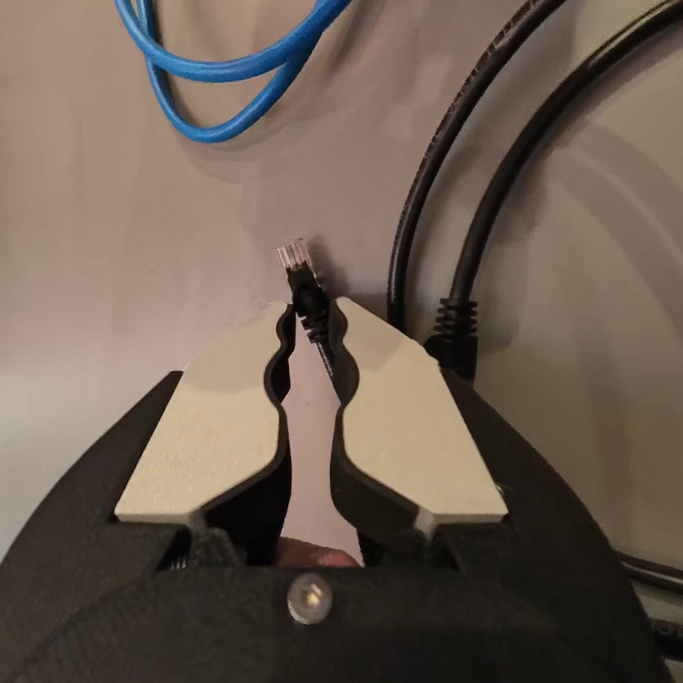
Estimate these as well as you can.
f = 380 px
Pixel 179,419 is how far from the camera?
7.8 centimeters from the camera.

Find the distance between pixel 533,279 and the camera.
The camera is 11.7 centimeters from pixel 533,279.

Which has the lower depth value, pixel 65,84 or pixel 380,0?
The closer one is pixel 380,0.

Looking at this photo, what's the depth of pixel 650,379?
The camera is 10.9 centimeters from pixel 650,379.

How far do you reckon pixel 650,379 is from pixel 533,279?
About 4.0 centimeters, straight-line.

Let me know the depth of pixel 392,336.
Somewhere near 10.7 centimeters.

